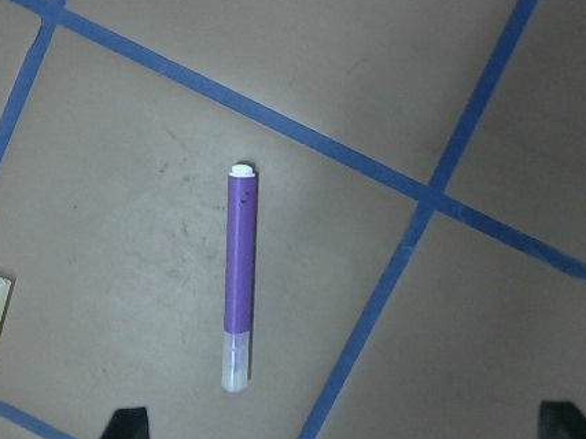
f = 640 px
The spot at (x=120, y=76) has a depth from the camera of 36.5 cm.
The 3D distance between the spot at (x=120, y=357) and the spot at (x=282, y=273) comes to 11.4 cm.
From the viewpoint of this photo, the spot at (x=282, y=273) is 38.0 cm away.
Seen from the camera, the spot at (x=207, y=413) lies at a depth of 39.9 cm.
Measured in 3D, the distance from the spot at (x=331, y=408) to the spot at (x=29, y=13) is 29.4 cm.
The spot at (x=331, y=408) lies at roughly 39.3 cm from the camera.
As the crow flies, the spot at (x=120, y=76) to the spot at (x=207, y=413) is 21.1 cm.
